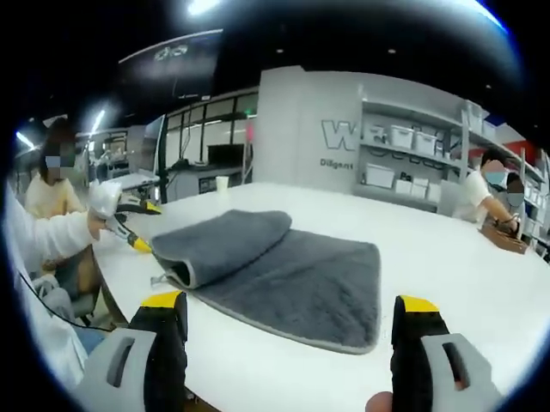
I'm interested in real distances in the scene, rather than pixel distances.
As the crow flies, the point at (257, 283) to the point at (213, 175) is 2.4 m.
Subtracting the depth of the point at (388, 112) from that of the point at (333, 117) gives 0.5 m.
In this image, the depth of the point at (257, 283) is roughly 0.3 m.
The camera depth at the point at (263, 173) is 3.0 m.
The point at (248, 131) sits 2.7 m from the camera.
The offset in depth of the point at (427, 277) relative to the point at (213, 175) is -2.1 m.
